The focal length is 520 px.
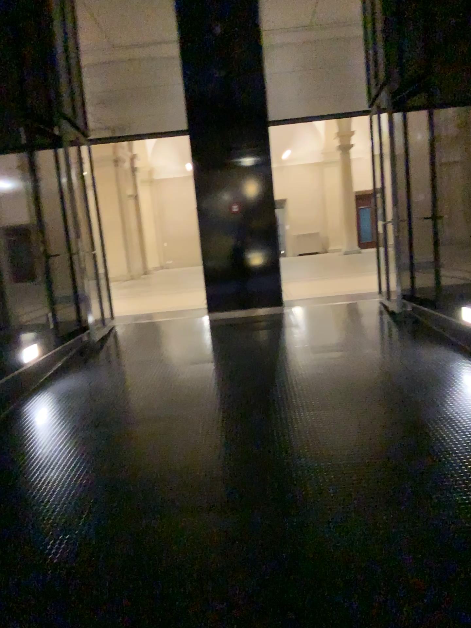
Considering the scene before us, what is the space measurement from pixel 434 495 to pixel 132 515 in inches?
58.3

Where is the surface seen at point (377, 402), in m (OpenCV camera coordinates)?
(1.00, 0.67, 3.66)

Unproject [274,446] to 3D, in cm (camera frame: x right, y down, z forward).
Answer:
(25, 85, 317)

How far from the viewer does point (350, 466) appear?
9.39ft

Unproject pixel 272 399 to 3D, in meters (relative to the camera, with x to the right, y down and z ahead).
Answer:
(0.28, 0.69, 3.90)

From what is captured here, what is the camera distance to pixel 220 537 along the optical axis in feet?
7.66

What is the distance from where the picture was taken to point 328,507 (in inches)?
98.3

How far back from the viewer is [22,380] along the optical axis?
175 inches

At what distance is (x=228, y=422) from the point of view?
3.60m

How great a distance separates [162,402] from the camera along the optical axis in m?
4.05

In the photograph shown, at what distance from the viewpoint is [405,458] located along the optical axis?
114 inches

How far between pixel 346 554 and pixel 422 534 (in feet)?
1.17

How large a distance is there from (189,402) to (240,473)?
1188mm

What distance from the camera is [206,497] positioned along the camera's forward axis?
268cm

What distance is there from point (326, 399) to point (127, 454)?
1.44 meters

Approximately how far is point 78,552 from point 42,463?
0.98 m

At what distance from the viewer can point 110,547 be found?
2357 mm
